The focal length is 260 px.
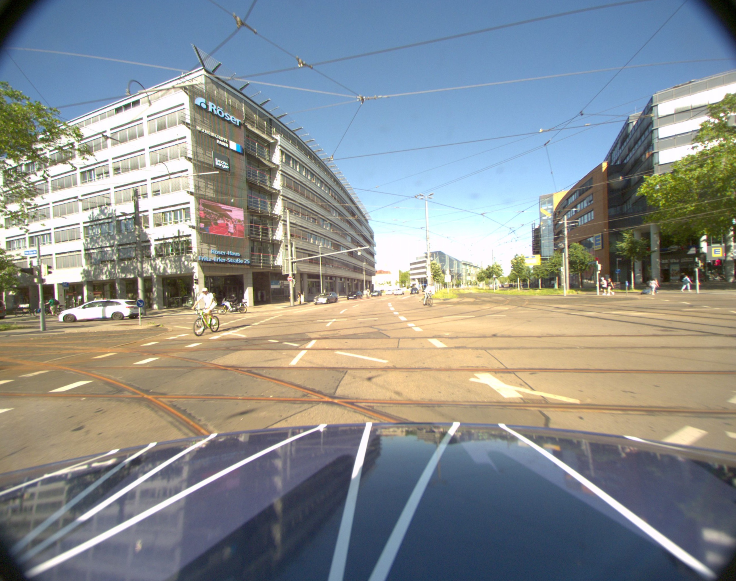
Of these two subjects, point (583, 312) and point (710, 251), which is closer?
point (583, 312)

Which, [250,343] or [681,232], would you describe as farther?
[681,232]

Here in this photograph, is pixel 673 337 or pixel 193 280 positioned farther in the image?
pixel 193 280

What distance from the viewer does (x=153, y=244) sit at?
27471 mm

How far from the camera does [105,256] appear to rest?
30.3 m

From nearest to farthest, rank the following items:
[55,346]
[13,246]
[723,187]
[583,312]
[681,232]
[55,346] < [583,312] < [723,187] < [681,232] < [13,246]

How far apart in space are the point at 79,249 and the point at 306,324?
3836 cm

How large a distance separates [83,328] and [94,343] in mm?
6742

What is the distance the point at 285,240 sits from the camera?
3380 centimetres

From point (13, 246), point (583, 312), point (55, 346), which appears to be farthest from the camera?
point (13, 246)

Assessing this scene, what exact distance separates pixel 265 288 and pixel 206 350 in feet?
92.5

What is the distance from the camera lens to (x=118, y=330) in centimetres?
1232

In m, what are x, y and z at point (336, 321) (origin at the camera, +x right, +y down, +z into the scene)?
(-1.76, 1.49, 13.73)

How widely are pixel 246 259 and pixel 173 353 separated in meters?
23.1

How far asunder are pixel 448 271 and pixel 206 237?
115 ft

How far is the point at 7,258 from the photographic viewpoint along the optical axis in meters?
31.5

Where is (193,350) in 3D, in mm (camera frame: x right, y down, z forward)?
(-5354, 1739, 7848)

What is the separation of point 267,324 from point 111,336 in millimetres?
6334

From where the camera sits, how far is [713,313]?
1143cm

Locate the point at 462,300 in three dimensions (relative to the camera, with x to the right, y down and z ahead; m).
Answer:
(9.34, 0.68, 25.97)

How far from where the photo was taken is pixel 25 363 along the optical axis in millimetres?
6886

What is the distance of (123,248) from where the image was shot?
2922 cm

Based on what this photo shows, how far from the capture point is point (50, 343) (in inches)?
389
